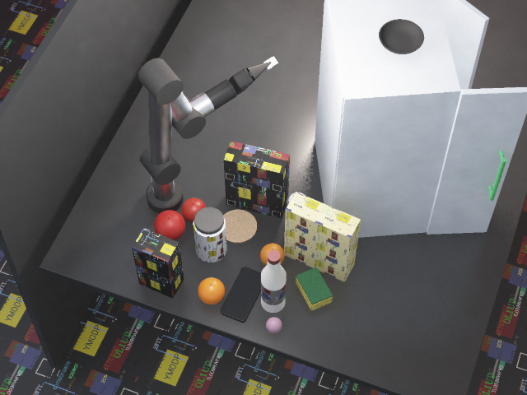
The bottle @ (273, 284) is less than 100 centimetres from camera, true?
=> no
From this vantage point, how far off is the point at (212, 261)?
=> 269 centimetres
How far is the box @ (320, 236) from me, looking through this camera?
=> 255 centimetres
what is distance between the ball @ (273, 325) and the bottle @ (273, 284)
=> 12 centimetres
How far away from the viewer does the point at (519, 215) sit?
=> 278 centimetres
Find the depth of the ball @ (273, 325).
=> 256 centimetres
